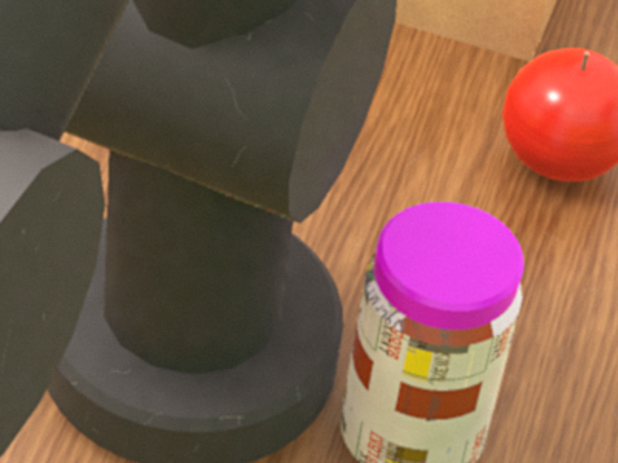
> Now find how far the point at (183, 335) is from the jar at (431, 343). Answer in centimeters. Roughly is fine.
11
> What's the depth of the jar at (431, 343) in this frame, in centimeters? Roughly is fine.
80
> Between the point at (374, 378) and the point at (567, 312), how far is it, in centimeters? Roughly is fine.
15
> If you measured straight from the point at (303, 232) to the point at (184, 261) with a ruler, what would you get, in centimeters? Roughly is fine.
16
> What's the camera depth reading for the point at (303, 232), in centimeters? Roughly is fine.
97
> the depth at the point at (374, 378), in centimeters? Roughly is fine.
83
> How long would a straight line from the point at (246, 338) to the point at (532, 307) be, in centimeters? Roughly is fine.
16
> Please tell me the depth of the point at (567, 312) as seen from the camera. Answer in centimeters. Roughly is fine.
95
